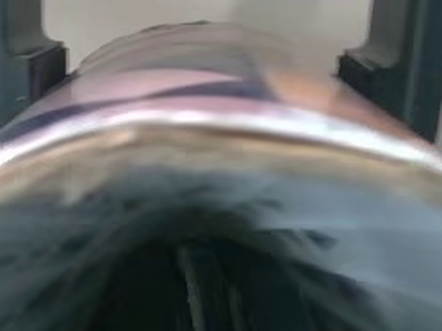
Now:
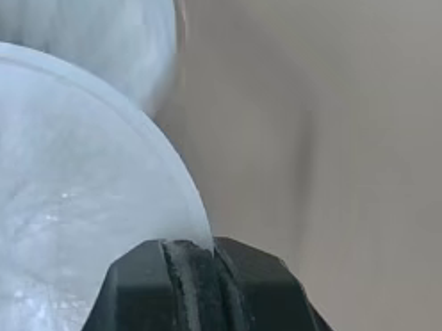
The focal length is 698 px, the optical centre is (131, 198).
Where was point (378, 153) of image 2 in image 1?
out of view
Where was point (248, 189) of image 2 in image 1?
out of view
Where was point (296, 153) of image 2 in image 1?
out of view
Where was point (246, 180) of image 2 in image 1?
out of view
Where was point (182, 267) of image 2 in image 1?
on the gripper
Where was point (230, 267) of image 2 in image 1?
on the gripper
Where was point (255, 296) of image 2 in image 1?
on the gripper
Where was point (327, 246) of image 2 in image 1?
out of view
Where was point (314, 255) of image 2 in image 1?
out of view
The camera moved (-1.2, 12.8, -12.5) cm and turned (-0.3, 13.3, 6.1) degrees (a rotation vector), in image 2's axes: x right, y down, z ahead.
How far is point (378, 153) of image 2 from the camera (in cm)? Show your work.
Match in image 1: out of view, so can't triangulate
Depth by eye ≈ 30.9 cm
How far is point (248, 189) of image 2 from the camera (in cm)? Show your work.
Match in image 1: out of view, so can't triangulate
Depth by eye ≈ 29.0 cm
